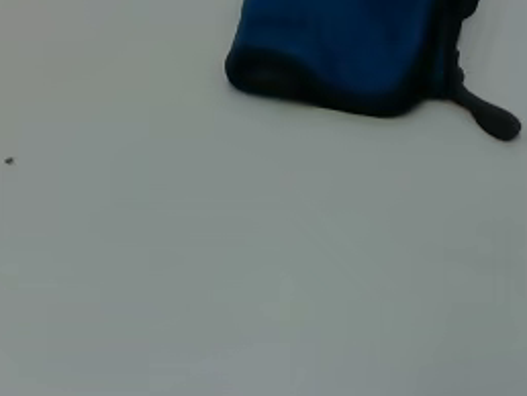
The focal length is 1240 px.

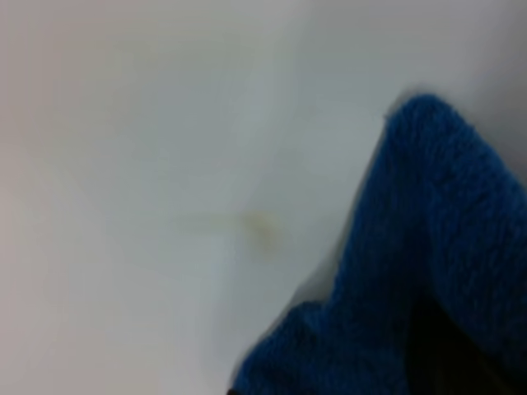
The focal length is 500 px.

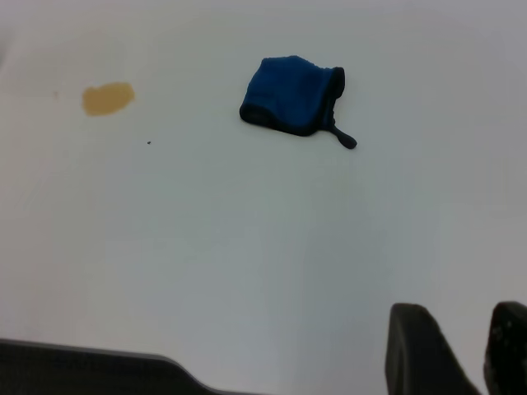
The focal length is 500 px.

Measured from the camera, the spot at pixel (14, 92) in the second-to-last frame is 14.7 centimetres away.
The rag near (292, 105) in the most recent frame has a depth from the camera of 61.7 centimetres.
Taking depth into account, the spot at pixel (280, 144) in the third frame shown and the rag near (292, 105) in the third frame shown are 5.7 centimetres apart.
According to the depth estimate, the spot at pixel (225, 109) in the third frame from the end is 61.8 centimetres from the camera.
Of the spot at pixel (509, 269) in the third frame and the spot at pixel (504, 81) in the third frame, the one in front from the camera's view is the spot at pixel (509, 269) in the third frame.
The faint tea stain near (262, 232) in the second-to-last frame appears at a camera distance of 13.9 centimetres.
